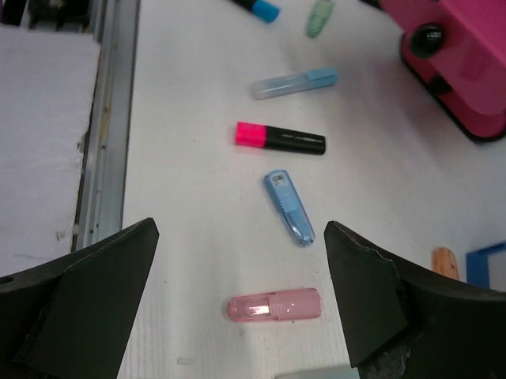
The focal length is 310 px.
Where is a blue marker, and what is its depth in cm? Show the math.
Location: (278, 183)
Edge pixels: (272, 171), (309, 245)
Size in pixels = √((309 − 272)² + (245 − 171)²) = 83 px
Real size ≈ 8.6 cm
Depth = focal length × real size / size in pixels = 310 × 8.6 / 83 = 32.1 cm
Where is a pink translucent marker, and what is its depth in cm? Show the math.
Location: (292, 304)
Edge pixels: (227, 309), (320, 302)
Size in pixels = √((320 − 227)² + (309 − 302)²) = 93 px
Real size ≈ 8.5 cm
Depth = focal length × real size / size in pixels = 310 × 8.5 / 93 = 28.3 cm
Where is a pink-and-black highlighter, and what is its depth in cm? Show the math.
Location: (250, 134)
Edge pixels: (236, 132), (325, 146)
Size in pixels = √((325 − 236)² + (146 − 132)²) = 90 px
Real size ≈ 10.3 cm
Depth = focal length × real size / size in pixels = 310 × 10.3 / 90 = 35.5 cm
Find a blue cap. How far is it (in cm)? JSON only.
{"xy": [271, 12], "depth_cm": 43.6}
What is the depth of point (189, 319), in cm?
26.9
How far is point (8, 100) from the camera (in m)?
0.330
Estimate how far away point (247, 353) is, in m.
0.265
